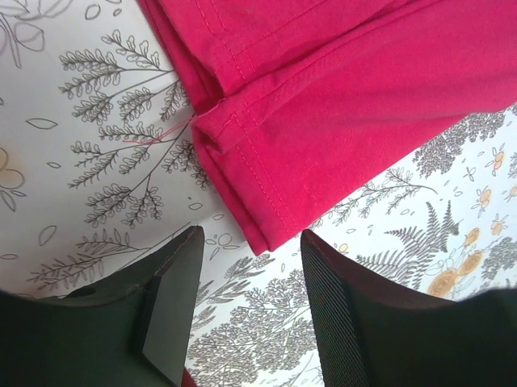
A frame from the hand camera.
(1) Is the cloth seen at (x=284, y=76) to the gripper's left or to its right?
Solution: right
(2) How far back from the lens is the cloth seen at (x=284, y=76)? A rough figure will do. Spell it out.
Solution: fourteen centimetres
